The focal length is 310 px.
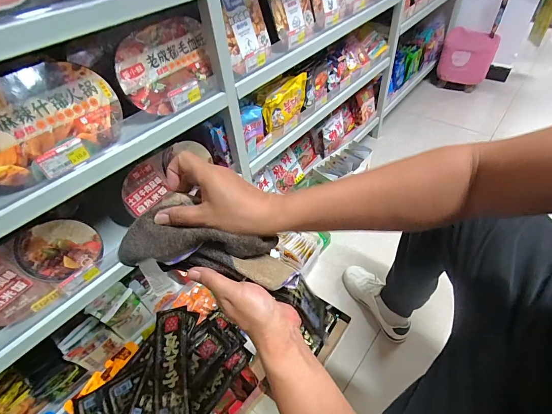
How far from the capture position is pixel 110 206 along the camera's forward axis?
68.8 cm

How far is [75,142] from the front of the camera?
0.48 m

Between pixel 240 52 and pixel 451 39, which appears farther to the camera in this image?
pixel 451 39

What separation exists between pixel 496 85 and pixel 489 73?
7.6 cm

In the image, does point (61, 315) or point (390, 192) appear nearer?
point (390, 192)

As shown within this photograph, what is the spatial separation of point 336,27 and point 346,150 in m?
0.44

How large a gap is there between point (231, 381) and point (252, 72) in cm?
70.0

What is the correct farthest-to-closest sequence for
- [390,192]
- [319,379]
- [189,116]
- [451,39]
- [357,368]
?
[451,39] > [357,368] > [189,116] > [390,192] > [319,379]

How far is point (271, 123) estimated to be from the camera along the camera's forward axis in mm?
859

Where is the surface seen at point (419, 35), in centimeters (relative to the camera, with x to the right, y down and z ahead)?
(66.2, -79.0, 142.6)

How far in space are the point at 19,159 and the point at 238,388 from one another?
0.60 meters

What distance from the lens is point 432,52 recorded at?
4.811ft

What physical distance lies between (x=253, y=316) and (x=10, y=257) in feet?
1.49

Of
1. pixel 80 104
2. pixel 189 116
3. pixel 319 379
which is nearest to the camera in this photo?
pixel 319 379

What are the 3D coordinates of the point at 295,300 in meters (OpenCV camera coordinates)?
(0.024, 0.111, 0.357)

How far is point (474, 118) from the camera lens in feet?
4.77

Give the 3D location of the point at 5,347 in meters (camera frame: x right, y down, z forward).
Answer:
(-0.461, 0.242, 0.531)

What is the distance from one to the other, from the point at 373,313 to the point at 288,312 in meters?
0.64

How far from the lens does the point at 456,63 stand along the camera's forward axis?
4.711 ft

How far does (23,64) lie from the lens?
43.2 cm

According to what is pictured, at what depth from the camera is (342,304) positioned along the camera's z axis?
36.34 inches

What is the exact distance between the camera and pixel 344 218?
34.9 cm

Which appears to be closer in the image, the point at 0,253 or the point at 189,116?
the point at 0,253
